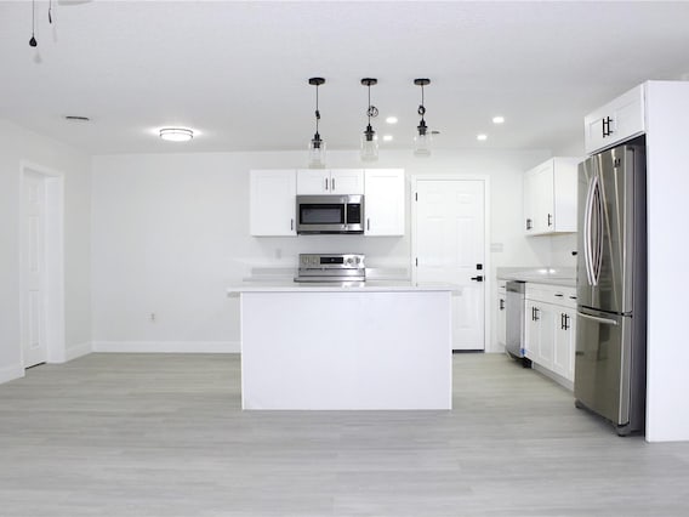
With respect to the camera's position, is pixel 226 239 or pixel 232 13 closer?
pixel 232 13

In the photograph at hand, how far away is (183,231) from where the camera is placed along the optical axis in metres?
6.44

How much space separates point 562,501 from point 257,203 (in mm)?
4425

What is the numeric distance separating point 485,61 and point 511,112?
1306 millimetres

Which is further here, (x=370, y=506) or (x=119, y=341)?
(x=119, y=341)

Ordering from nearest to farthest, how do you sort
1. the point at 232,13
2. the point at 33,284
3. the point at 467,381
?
the point at 232,13, the point at 467,381, the point at 33,284

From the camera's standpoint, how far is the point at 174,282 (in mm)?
6450

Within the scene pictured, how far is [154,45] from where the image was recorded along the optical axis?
3.19 meters

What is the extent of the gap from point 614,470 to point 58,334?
550cm

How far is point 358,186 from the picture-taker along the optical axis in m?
5.86

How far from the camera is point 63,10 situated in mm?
2780

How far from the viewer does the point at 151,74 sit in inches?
146

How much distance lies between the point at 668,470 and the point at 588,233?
151 centimetres

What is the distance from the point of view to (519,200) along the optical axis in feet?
20.3

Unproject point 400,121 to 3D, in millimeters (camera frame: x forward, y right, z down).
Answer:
(4917, 528, -1274)

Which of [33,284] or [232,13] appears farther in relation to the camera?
[33,284]

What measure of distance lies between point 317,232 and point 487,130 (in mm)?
2092

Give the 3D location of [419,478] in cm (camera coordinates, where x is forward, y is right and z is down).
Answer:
(263, 37, 110)

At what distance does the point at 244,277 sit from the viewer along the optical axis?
6352 millimetres

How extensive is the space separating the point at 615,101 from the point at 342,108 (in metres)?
2.10

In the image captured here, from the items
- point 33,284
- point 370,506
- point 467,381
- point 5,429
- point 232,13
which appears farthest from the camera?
point 33,284

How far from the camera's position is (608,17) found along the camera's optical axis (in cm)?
277

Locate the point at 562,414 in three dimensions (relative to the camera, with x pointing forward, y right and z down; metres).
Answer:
(3.66, 1.53, 1.09)
